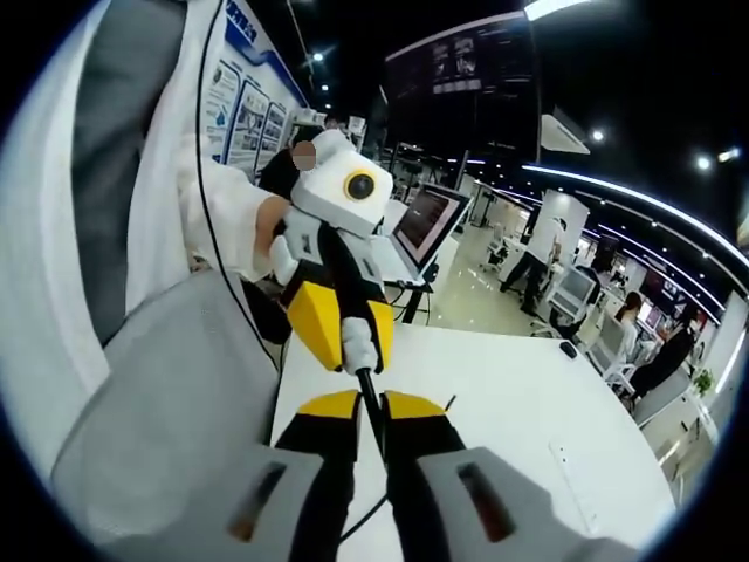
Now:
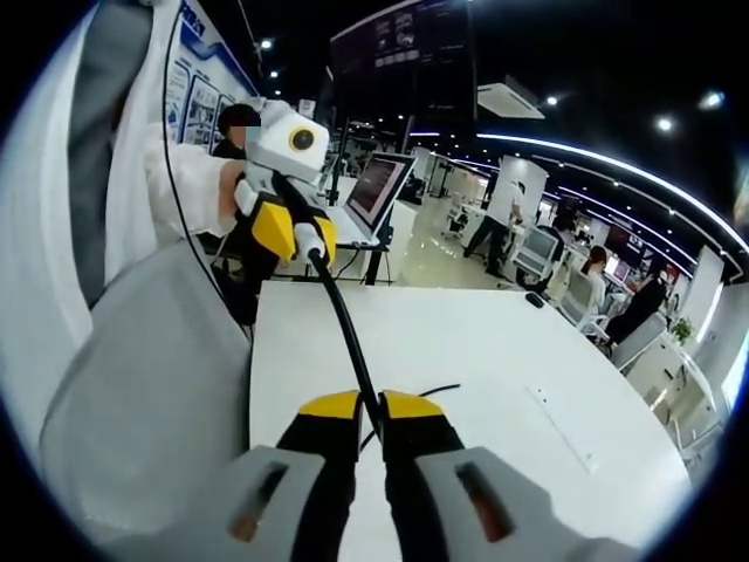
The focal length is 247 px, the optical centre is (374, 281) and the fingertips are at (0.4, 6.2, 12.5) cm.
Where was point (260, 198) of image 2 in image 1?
[300, 269]
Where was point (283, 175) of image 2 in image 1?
[333, 227]
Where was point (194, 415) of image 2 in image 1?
[214, 447]
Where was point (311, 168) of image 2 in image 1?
[369, 221]
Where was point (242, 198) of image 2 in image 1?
[278, 262]
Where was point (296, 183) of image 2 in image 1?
[348, 239]
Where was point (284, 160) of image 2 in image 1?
[336, 210]
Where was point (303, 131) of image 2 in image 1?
[362, 176]
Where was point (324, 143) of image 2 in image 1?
[386, 191]
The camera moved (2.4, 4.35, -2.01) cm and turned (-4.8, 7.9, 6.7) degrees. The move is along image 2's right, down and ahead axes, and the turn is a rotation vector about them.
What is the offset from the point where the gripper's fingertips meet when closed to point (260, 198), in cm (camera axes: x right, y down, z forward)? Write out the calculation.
Same point in image 1: (300, 269)
Lens distortion: too large to triangulate
Depth by eye ~ 15.9 cm
Right of the camera ~ -8.3 cm
Down from the camera ~ -6.1 cm
From the fingertips = (right, down, depth) - fingertips = (-8.3, -6.1, 15.9) - (0.4, 6.2, 12.5) = (-8.7, -12.3, 3.4) cm
If I closed now, would that point be between the fingertips? no
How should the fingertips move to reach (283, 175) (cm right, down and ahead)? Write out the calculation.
Same point in image 1: (333, 227)
Lens distortion: too large to triangulate
Depth by eye ~ 20.4 cm
Right of the camera ~ -8.5 cm
Down from the camera ~ -10.0 cm
From the fingertips = (right, down, depth) - fingertips = (-8.5, -10.0, 20.4) - (0.4, 6.2, 12.5) = (-8.9, -16.2, 7.9) cm
If I closed now, would that point be between the fingertips? no
